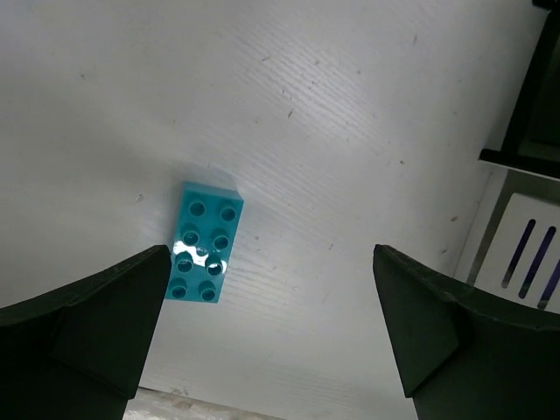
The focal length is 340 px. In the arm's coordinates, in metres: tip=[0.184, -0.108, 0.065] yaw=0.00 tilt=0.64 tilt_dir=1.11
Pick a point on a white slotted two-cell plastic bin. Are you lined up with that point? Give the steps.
White slotted two-cell plastic bin: pixel (520, 270)
Spot straight below the gripper: (240, 211)
Error right in the image ≈ 0.170 m
Error up in the image ≈ -0.042 m
Image right, in the arm's axes = (cos(yaw), sin(yaw)) = (cos(0.00), sin(0.00)) = (1.000, 0.000)
Image up, in the arm's axes = (-sin(yaw), cos(yaw)) = (0.000, 1.000)
Move = error right × image right + error up × image up = 0.170 × (1.000, 0.000) + (-0.042) × (0.000, 1.000) = (0.170, -0.042) m
Target = tip + move = (0.184, -0.108) + (0.170, -0.042) = (0.354, -0.150) m
Distance to move = √(0.170² + (-0.042)²) = 0.175 m
Lined up (within 0.02 m)? 0.175 ≥ 0.02, so no
